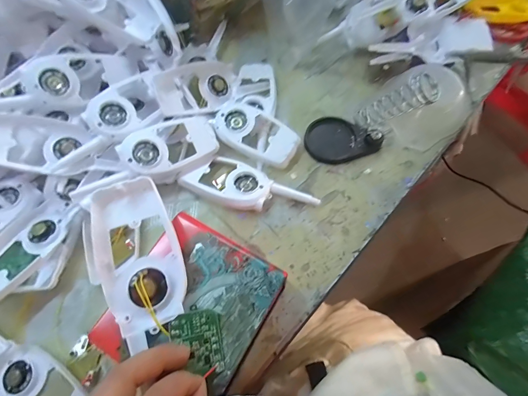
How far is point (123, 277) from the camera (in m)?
0.21
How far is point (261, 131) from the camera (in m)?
0.36
